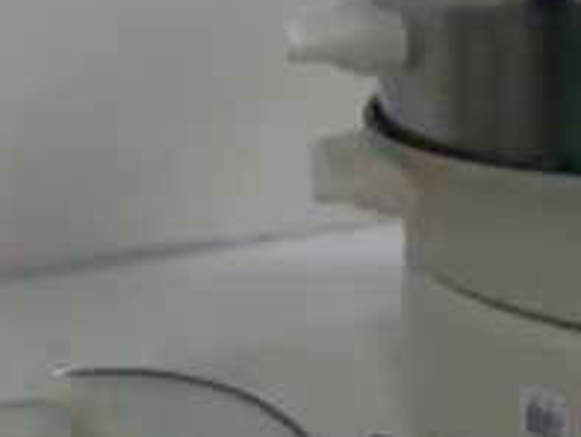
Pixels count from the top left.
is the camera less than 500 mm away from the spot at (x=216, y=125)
no

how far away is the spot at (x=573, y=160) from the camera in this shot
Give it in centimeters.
33.2 cm

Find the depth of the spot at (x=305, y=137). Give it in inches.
28.9 in

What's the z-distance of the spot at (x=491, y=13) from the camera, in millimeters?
338 mm

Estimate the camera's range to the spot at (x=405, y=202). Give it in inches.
16.0 in

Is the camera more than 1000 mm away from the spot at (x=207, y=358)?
no

